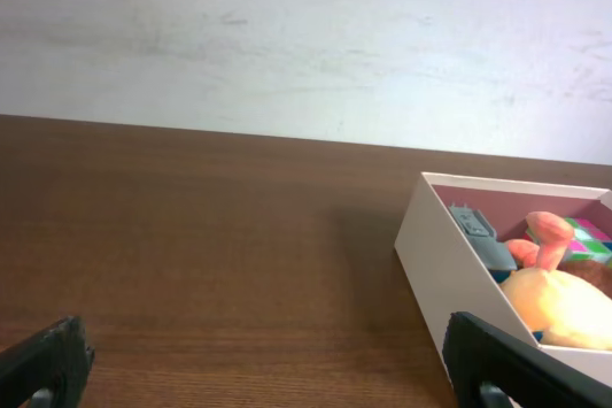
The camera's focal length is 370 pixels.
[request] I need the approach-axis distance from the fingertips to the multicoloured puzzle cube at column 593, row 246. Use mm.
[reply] 217 mm
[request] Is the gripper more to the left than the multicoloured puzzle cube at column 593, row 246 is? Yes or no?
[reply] Yes
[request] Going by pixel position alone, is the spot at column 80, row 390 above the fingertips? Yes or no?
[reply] No
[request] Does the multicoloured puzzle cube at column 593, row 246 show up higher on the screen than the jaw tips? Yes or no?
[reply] Yes
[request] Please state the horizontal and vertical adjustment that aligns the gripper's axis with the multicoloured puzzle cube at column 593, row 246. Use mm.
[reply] 296 mm to the right, then 114 mm down
